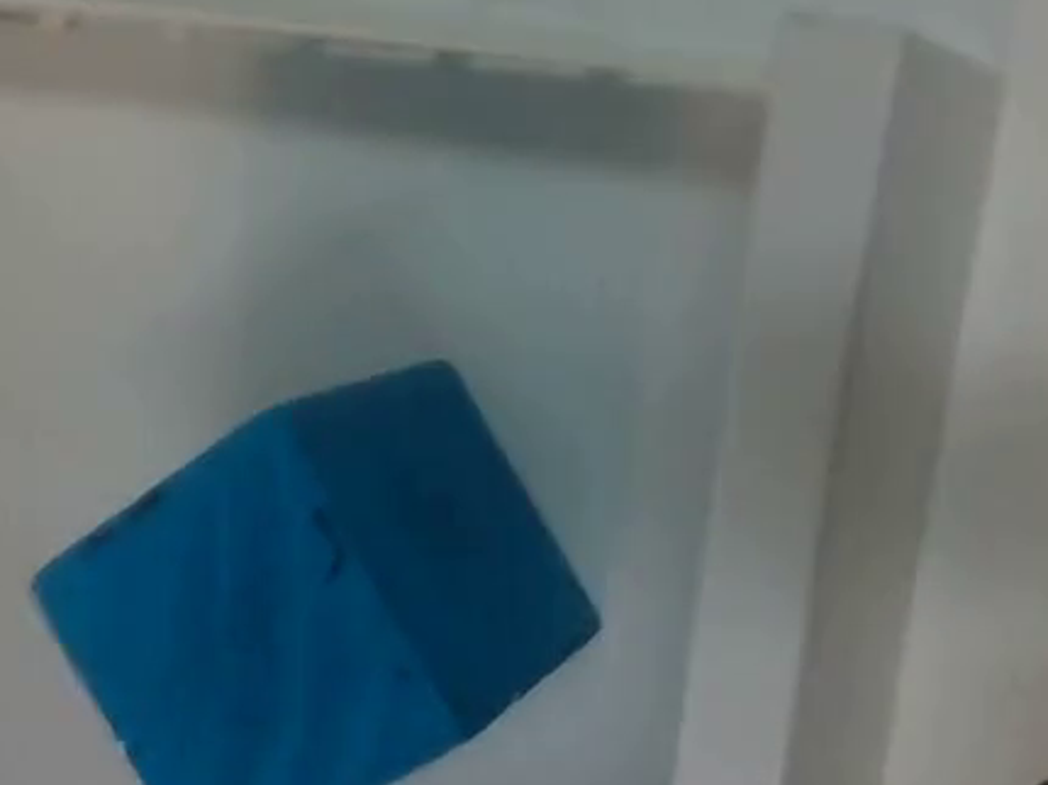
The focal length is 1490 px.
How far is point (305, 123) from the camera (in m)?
0.254
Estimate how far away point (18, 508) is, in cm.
28.1
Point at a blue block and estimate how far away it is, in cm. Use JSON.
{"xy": [315, 608], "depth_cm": 19.2}
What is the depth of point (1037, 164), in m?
0.194
